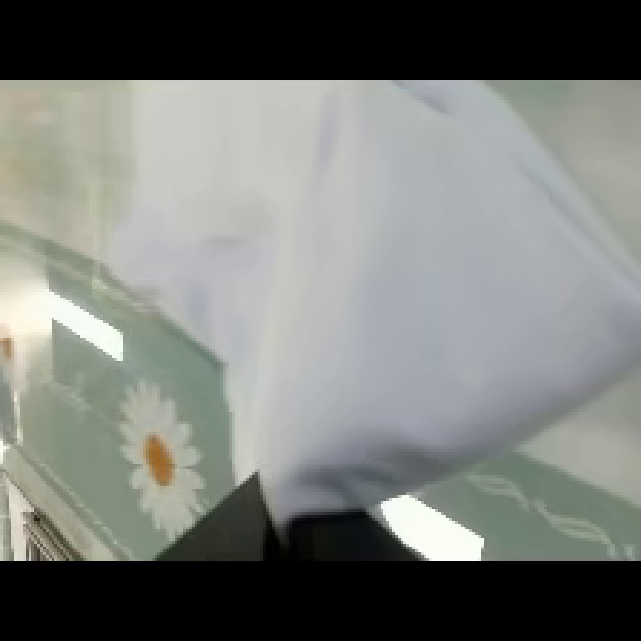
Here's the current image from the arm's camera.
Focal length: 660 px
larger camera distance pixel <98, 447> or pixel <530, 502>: pixel <98, 447>
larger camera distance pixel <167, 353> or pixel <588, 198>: pixel <167, 353>
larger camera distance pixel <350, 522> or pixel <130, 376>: pixel <130, 376>
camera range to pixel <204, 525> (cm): 15.0
